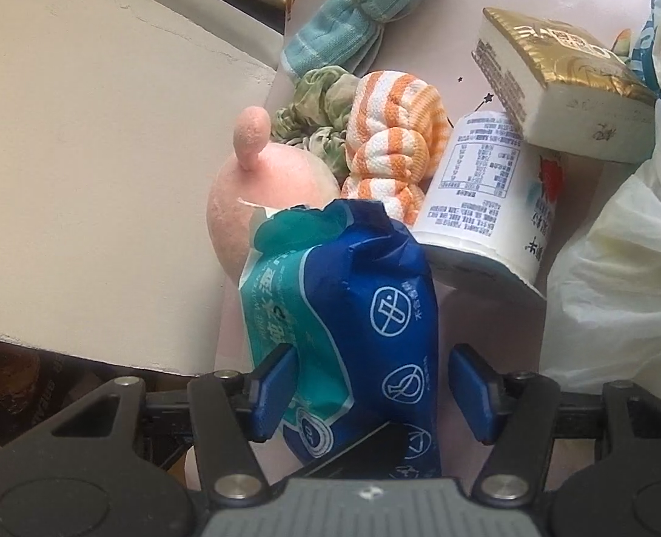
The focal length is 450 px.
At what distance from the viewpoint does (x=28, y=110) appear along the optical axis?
0.254 m

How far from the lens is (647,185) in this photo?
92mm

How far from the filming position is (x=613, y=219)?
0.097 metres

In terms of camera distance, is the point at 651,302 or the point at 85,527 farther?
the point at 651,302

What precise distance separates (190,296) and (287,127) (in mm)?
154

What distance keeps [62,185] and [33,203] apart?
0.026m

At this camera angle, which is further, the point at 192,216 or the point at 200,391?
the point at 192,216

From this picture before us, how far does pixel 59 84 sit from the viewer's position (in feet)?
0.880

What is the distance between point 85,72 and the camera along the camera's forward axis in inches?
11.07

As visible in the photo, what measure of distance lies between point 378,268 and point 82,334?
268 millimetres

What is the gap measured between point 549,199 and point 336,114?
15.6 cm

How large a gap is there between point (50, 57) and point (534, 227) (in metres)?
0.332

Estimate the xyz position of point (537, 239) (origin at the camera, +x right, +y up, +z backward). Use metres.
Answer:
(0.073, 0.010, -0.147)

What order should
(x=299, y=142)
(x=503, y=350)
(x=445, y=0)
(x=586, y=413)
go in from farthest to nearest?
(x=299, y=142)
(x=445, y=0)
(x=503, y=350)
(x=586, y=413)

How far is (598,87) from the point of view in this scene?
0.114 m

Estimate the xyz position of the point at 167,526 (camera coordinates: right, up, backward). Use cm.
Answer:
(-2.2, -3.4, -4.9)

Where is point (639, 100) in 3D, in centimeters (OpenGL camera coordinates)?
(9.9, 5.4, -11.4)

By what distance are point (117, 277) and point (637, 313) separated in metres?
0.322

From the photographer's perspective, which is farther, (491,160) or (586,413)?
(491,160)

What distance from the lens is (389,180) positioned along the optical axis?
0.662 ft

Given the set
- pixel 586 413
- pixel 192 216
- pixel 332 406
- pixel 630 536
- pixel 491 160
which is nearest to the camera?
pixel 630 536

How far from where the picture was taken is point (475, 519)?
0.051 m

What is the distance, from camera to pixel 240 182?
0.710 feet
